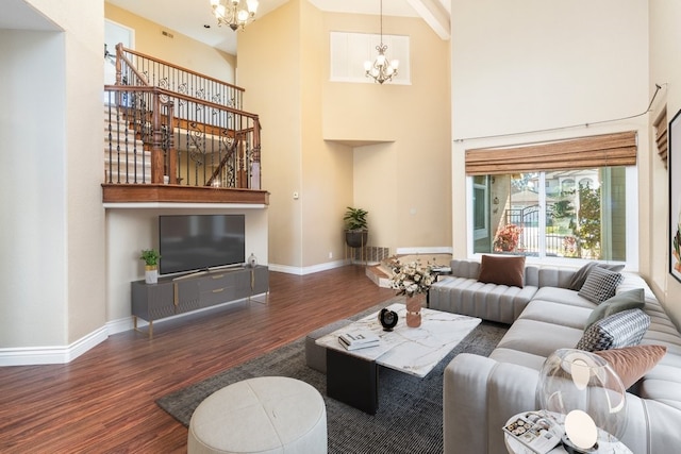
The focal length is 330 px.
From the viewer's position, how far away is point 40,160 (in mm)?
2963

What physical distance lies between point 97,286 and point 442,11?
25.3 ft

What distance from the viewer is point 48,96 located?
2975mm

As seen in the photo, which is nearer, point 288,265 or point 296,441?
point 296,441

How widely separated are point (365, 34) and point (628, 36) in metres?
5.04

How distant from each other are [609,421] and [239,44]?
9141 millimetres

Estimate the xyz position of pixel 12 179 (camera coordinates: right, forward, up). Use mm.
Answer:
(-2944, 2920, 429)

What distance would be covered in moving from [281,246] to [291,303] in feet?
8.64

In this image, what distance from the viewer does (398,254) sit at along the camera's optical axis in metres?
7.86

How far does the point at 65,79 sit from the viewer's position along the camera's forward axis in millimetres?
2990

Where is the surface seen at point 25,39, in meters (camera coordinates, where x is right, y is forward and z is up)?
(-2.84, 2.93, 1.69)

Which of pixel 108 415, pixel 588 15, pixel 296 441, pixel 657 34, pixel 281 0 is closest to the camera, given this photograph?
pixel 296 441

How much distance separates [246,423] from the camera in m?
1.43

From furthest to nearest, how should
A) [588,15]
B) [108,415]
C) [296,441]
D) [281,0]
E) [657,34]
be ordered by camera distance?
[281,0] > [588,15] > [657,34] > [108,415] > [296,441]

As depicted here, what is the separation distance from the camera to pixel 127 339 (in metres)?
3.49

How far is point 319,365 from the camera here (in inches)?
108

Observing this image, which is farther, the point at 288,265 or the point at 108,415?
the point at 288,265

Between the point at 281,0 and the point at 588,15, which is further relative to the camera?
the point at 281,0

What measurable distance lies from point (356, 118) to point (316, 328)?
5.27 m

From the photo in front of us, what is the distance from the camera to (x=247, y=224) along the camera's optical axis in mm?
5141

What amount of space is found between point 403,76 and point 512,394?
24.8 feet

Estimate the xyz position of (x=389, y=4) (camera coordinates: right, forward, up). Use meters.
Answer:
(1.08, 7.09, 4.84)

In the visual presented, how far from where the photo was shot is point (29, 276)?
295 centimetres
